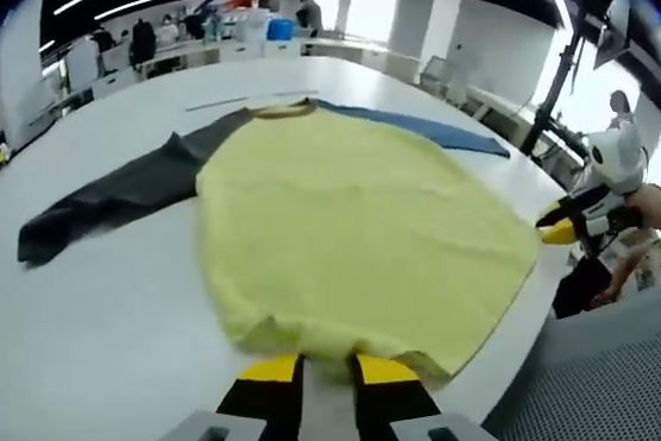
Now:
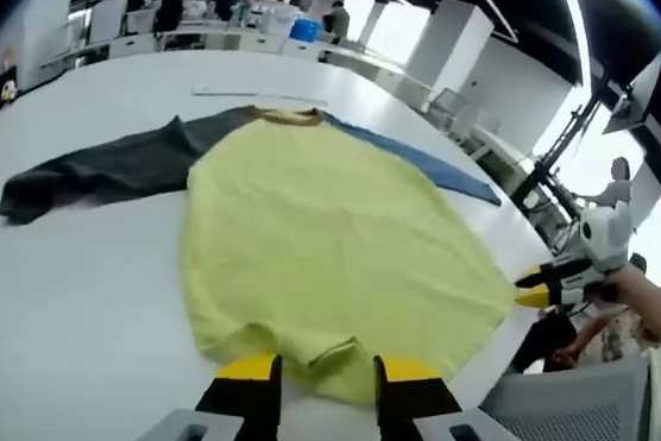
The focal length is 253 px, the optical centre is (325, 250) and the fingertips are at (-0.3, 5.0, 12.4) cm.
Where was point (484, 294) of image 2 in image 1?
[510, 244]
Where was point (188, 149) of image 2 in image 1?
[191, 159]
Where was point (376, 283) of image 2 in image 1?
[399, 248]
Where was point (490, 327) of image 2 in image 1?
[522, 275]
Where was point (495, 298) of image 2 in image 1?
[521, 246]
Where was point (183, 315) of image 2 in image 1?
[210, 311]
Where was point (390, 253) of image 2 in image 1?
[408, 218]
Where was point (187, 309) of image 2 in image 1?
[213, 305]
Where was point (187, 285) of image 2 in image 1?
[211, 283]
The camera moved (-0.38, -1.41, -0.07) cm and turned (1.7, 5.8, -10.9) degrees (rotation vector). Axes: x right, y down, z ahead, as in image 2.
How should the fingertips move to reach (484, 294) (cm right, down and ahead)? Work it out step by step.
Match in image 1: (510, 244)
Lens distortion: too large to triangulate
Depth by eye ~ 25.5 cm
Right of the camera ~ 19.0 cm
Down from the camera ~ 5.2 cm
From the fingertips = (right, down, depth) - fingertips = (19.0, 5.2, 25.5) - (-0.3, 5.0, 12.4) = (19.3, 0.2, 13.1) cm
If I closed now, would that point be between the fingertips? no
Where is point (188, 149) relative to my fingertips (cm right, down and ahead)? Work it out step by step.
Match in image 1: (191, 159)
Lens distortion: too large to triangulate
Depth by eye ~ 23.8 cm
Right of the camera ~ -15.4 cm
Down from the camera ~ -11.4 cm
From the fingertips = (right, down, depth) - fingertips = (-15.4, -11.4, 23.8) - (-0.3, 5.0, 12.4) = (-15.1, -16.4, 11.4) cm
If I closed now, would that point be between the fingertips? no
